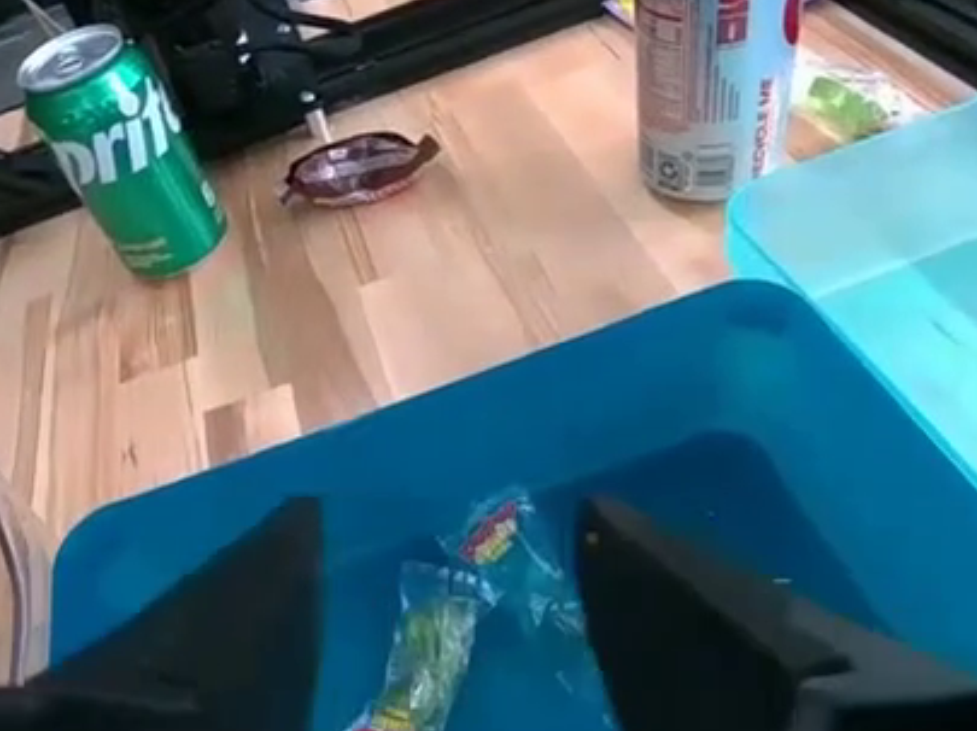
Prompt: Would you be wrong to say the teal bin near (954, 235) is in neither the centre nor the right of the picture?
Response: yes

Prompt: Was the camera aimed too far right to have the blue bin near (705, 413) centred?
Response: no

